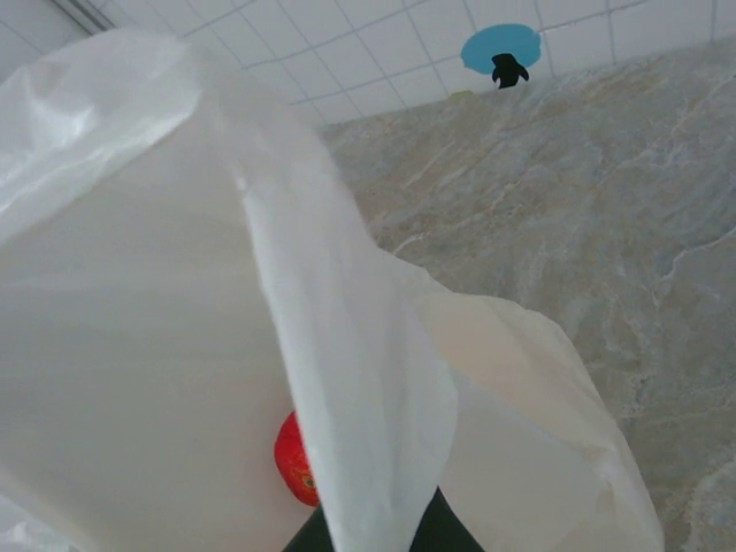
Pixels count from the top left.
* **pixel (650, 119) vs pixel (703, 198) depth delta (mm):** 58
* **pixel (591, 219) camera depth (mm):** 351
* **viewer distance to pixel (480, 237) (mm):** 403
* **measured depth of pixel (587, 252) (mm):** 339
* **pixel (344, 159) range from camera (mm):** 604
* **estimated depth of pixel (528, 271) (mm):** 358
